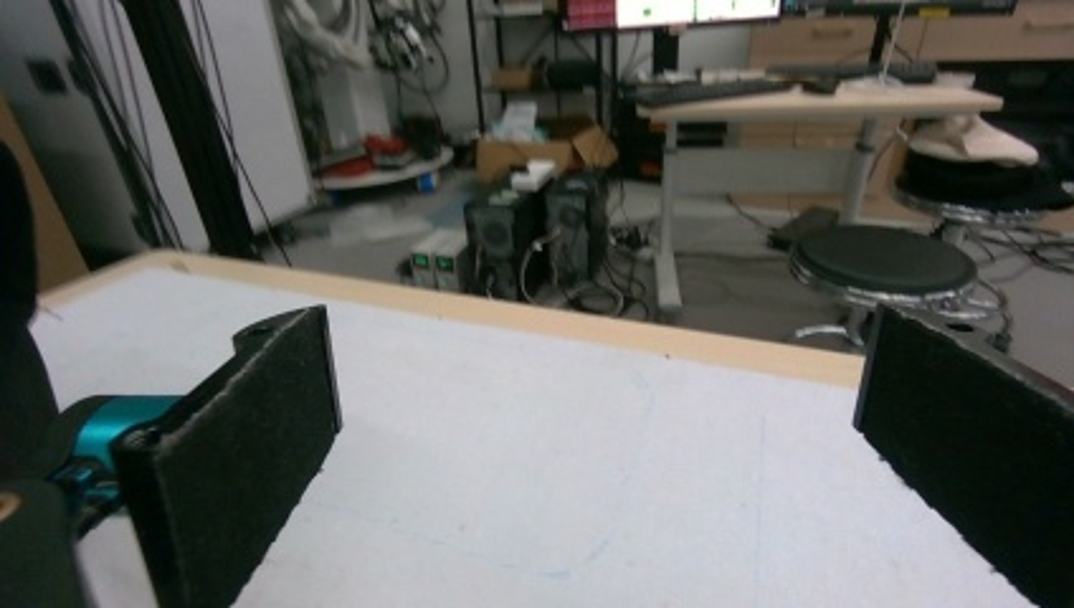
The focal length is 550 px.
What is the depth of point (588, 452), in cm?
34.0
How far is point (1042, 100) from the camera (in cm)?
205.5
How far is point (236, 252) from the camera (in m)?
1.451
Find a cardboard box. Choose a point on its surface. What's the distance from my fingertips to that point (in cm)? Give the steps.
Where the fingertips would meet: at (581, 334), depth ≈ 11.2 cm
Cardboard box: at (578, 148), depth ≈ 263.9 cm
Forward = object depth - fingertip depth = 263.9 - 11.2 = 252.7 cm
Right of the fingertips ≈ 18.8 cm
Down from the fingertips ≈ -74.6 cm
Distance = sqrt(forward^2 + right^2 + down^2) = sqrt(252.7^2 + 18.8^2 + (-74.6)^2) = 264.2 cm
